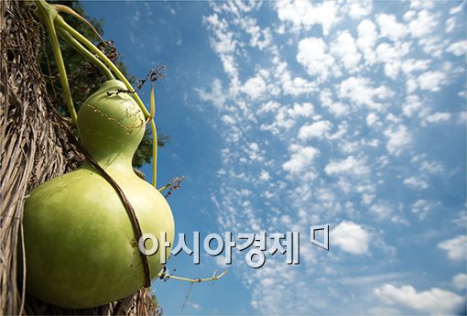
larger camera distance the green gourd seen at (94, 213) or the green vine stem seen at (154, 138) = the green vine stem
the green gourd seen at (94, 213) physical width = 16.5 cm
the gourd stem seen at (60, 66) measured width = 0.9 cm
depth at the gourd stem seen at (60, 66) = 73.7 cm
the green gourd seen at (94, 213) overall length = 25.2 cm
gripper opening for the green vine stem seen at (154, 138) = 0.6 cm
